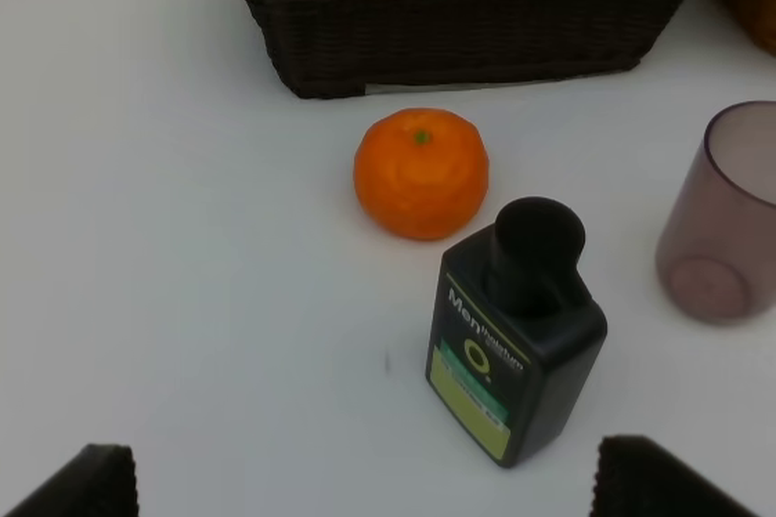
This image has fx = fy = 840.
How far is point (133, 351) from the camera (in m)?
0.422
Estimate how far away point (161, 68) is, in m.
0.550
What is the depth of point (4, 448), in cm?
39.0
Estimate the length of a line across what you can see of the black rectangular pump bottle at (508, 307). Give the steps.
Actual size ≈ 8.3 cm
Edge pixels: (460, 242), (577, 399)
Size in pixels = sqrt((577 - 460)^2 + (399 - 242)^2) = 196 px
